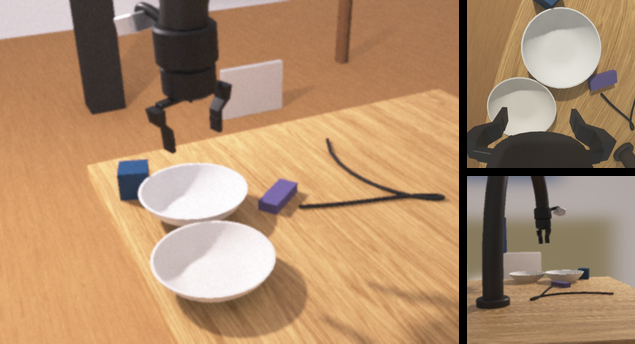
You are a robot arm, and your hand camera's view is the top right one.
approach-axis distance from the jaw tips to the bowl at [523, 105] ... 15.7 centimetres
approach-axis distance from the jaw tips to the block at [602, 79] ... 15.1 centimetres
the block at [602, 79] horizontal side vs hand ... right
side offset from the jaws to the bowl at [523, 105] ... left: 3.8 centimetres
